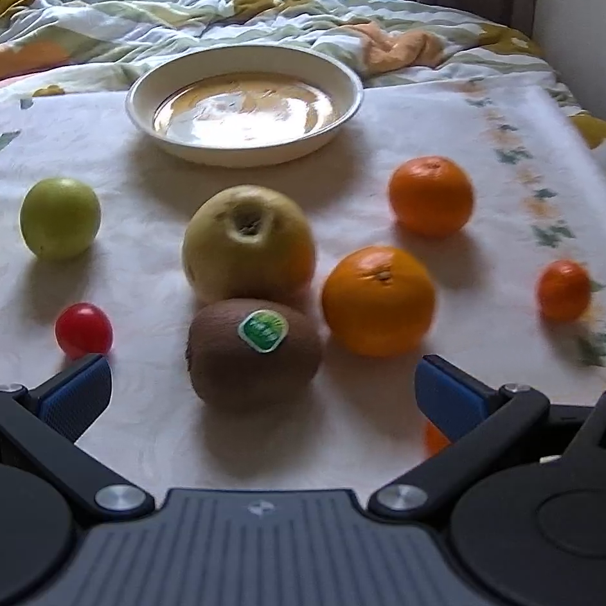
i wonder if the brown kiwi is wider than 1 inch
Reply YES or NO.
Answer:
YES.
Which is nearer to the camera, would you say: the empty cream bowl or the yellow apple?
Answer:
yellow apple
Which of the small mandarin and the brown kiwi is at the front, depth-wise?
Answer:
brown kiwi
